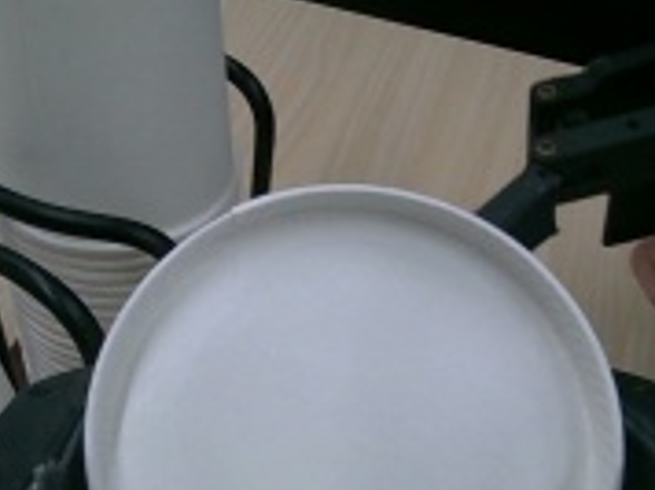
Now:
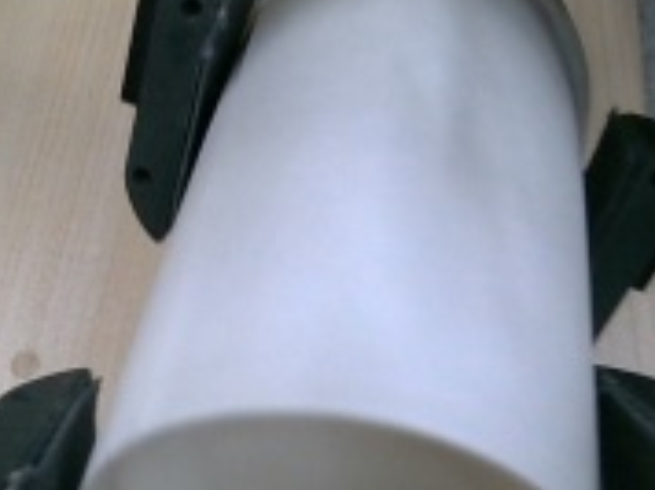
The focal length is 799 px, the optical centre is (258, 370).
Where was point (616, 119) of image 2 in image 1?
moved
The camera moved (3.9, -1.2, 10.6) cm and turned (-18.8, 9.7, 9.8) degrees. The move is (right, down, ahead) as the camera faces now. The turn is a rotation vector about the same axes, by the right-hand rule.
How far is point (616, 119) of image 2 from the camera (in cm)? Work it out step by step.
In image 1: it moved, so can't triangulate
Estimated depth ≈ 11.6 cm
